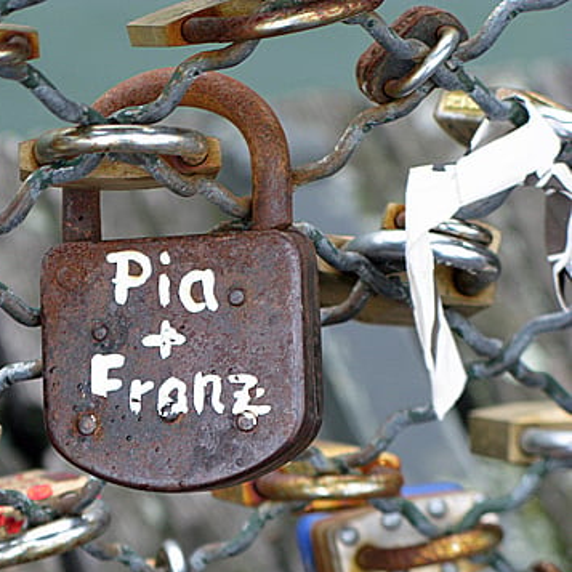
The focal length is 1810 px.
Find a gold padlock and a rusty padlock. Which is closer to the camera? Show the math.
Gold padlock: pixel (319, 483), depth ≈ 48.9 cm
Rusty padlock: pixel (186, 327), depth ≈ 39.0 cm
Depths: 39.0 < 48.9
Answer: rusty padlock
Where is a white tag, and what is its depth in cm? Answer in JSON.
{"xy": [441, 207], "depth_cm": 41.9}
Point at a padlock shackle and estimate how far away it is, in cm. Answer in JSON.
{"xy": [223, 106], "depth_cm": 40.4}
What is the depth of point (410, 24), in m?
0.41
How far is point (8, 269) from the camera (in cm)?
63.0
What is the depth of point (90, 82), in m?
0.57
